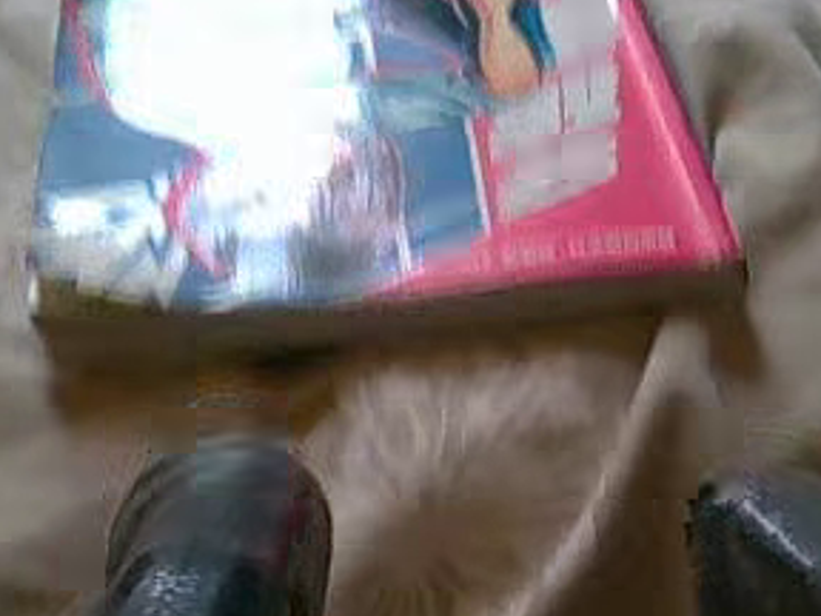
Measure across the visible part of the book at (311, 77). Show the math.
Actual span ≈ 13.1 cm
Endpoints: (55, 77), (677, 77)
Span in the image = 677 - 55 = 622 px
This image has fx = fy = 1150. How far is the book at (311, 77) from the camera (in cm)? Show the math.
Depth = focal length * actual span / span in the image = 1150 * 13.1 / 622 = 24.2 cm
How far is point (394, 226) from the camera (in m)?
0.22
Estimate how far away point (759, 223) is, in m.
0.23
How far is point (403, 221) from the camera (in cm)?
21.8
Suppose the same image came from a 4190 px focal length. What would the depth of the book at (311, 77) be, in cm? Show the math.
Depth = focal length * actual span / span in the image = 4190 * 13.1 / 622 = 88.2 cm
